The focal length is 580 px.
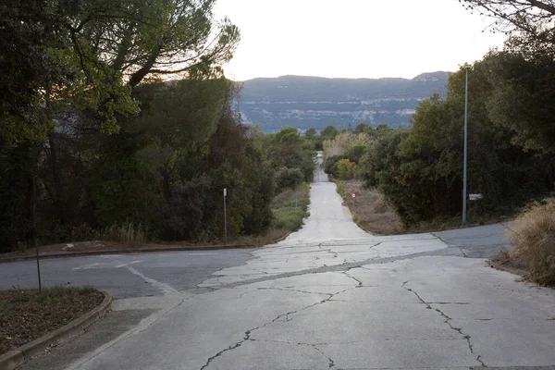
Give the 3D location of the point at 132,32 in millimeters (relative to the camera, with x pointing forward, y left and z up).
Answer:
(17406, 4341, 4563)

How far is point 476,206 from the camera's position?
36.1m

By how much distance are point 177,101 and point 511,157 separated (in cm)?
2342

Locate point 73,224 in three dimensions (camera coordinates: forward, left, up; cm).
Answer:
(2789, 980, -189)

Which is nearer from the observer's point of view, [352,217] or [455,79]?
[455,79]

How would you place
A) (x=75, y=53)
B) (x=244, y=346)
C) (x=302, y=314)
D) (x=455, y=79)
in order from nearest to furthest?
(x=244, y=346)
(x=302, y=314)
(x=75, y=53)
(x=455, y=79)

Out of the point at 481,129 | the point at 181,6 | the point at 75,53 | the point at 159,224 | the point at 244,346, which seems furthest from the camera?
the point at 481,129

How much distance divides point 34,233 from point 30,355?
64.9ft

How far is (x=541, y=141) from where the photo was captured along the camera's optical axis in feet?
74.1

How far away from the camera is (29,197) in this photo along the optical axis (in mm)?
26156

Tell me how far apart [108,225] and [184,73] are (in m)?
8.12

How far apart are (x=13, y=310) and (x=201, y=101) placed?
16.1 meters

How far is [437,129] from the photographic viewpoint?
126 ft

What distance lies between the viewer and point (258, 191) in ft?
127

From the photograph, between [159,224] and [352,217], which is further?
[352,217]

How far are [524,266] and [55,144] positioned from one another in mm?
21578

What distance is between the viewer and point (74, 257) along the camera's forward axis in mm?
21469

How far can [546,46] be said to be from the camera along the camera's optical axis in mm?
17547

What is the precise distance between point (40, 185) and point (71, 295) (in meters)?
17.6

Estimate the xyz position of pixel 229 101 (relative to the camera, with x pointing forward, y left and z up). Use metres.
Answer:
(34.44, 2.83, 4.97)

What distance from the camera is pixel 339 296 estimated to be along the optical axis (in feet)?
35.5

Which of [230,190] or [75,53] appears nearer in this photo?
[75,53]

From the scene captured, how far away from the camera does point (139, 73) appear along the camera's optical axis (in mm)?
24484
